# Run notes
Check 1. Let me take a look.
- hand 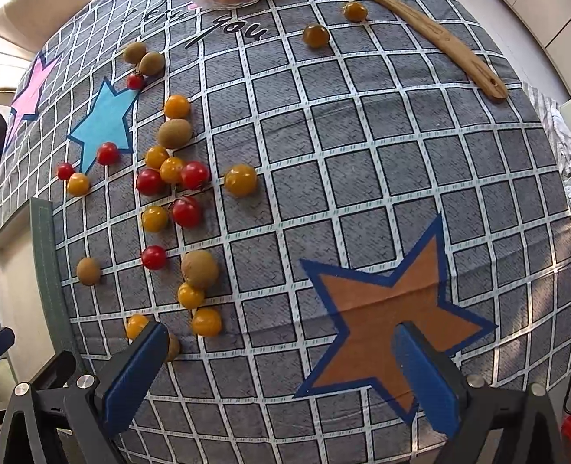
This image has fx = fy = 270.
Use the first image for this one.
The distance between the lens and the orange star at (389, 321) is 169 mm.
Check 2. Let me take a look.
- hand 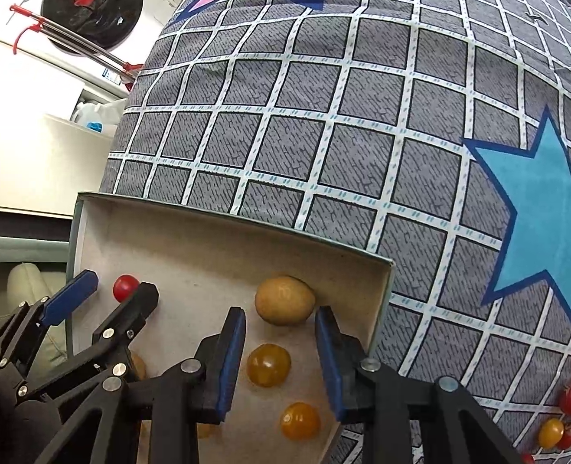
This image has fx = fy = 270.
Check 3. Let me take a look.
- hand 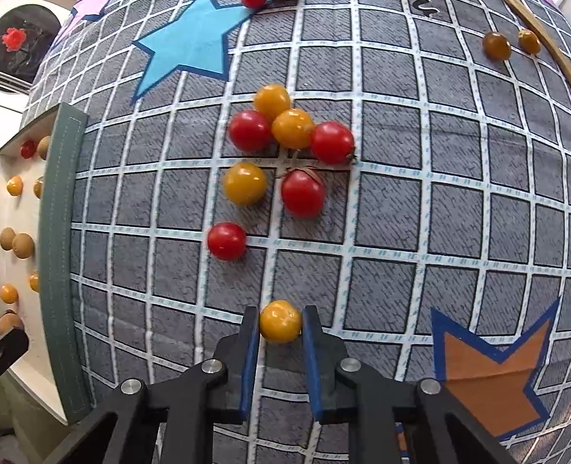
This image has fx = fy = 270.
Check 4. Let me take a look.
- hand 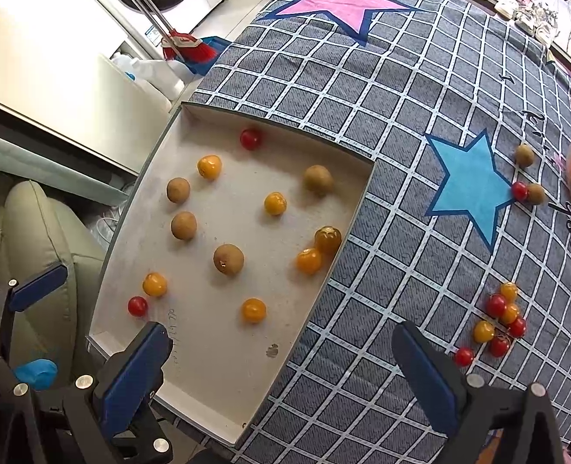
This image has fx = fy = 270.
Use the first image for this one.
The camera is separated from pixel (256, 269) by 186 mm.
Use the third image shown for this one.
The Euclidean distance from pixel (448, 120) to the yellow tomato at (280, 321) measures 142 mm.
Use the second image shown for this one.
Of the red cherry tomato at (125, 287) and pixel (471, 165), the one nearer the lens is pixel (471, 165).
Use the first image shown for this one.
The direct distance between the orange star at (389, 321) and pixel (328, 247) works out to 68 mm.
